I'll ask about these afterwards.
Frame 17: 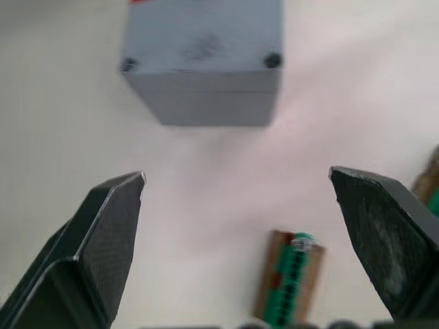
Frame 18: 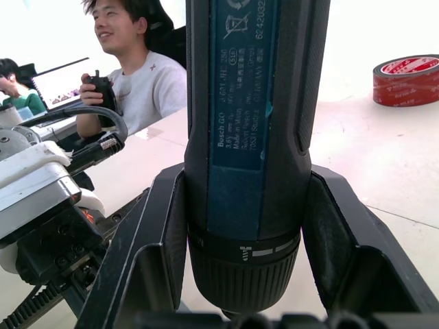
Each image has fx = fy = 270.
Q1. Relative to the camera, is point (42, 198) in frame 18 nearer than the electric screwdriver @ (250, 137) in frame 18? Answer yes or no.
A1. no

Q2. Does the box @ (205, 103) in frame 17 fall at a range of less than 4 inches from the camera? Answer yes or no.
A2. no

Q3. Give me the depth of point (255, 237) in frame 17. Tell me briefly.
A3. About 6.4 inches from the camera.

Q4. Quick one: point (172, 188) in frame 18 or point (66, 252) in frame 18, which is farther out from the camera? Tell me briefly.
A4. Looks like point (66, 252) in frame 18.

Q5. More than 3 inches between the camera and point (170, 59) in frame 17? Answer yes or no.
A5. yes

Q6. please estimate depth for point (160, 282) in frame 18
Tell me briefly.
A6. Looks like 2.4 inches.

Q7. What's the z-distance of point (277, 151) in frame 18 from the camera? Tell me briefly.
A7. Roughly 2.7 inches from the viewpoint.

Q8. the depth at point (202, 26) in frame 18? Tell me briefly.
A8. I'd estimate 2.5 inches.

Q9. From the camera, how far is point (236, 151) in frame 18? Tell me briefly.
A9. Roughly 2.7 inches from the viewpoint.

